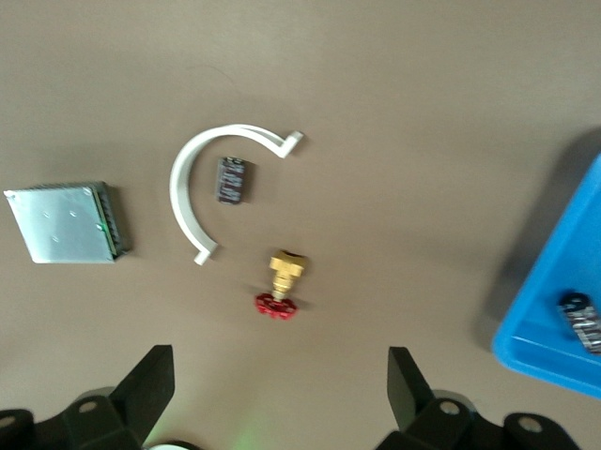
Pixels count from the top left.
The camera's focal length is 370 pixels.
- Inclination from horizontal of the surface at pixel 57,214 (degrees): 1
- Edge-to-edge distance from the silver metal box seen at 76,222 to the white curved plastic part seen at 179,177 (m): 0.09
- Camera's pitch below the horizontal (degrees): 66
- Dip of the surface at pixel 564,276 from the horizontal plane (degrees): 1
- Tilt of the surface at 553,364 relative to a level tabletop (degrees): 66
